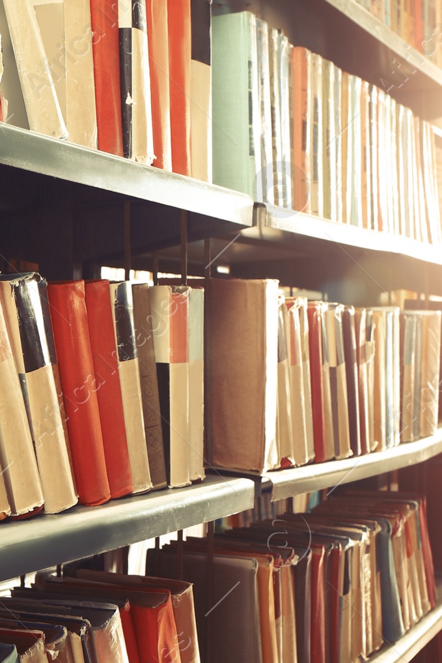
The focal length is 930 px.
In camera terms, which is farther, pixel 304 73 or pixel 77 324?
pixel 304 73

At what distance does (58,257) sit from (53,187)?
0.32 ft

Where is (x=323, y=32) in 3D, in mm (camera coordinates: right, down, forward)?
(219, -657, 2116)

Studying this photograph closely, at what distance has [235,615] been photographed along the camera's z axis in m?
1.53

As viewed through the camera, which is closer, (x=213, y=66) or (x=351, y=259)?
(x=213, y=66)

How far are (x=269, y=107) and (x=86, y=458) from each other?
72cm

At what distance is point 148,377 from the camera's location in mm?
1163

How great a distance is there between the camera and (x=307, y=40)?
7.12 ft

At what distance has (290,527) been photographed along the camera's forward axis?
195 cm

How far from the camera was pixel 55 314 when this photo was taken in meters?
1.03

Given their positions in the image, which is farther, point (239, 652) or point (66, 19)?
point (239, 652)

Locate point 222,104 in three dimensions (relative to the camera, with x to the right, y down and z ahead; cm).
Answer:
(0, -34, 143)

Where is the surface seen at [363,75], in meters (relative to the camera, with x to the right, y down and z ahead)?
(0.34, -0.63, 2.37)

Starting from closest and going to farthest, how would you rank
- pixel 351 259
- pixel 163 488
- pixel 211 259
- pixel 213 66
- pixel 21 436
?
pixel 21 436 → pixel 163 488 → pixel 213 66 → pixel 211 259 → pixel 351 259

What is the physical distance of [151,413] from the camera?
117 cm

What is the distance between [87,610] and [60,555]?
20 cm

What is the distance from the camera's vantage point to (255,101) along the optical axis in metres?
1.45

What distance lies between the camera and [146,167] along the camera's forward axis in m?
1.09

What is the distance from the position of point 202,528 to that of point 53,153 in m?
1.57

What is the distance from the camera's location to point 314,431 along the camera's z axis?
5.41ft

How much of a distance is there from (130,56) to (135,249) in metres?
0.39

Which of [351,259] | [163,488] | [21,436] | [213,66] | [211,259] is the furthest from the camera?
[351,259]

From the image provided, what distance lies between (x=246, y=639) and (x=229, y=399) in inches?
16.6
